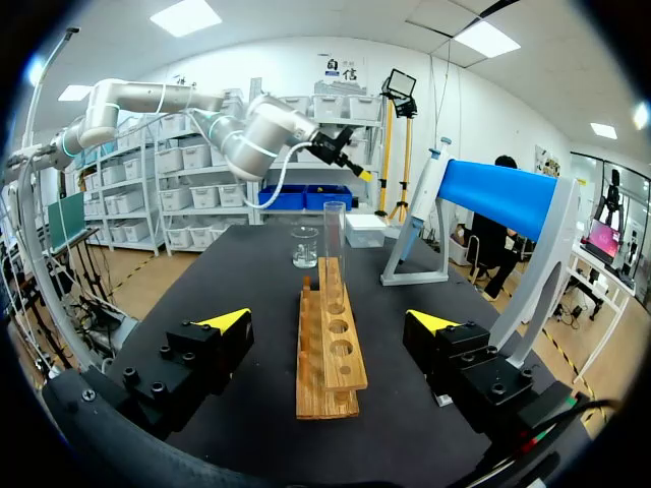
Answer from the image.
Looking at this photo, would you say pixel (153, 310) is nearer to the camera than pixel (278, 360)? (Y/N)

N

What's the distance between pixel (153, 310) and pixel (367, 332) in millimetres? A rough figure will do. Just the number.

406

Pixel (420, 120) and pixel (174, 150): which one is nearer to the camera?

pixel (174, 150)

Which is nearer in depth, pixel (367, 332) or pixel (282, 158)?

pixel (367, 332)

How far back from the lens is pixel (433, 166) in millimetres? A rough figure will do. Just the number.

301

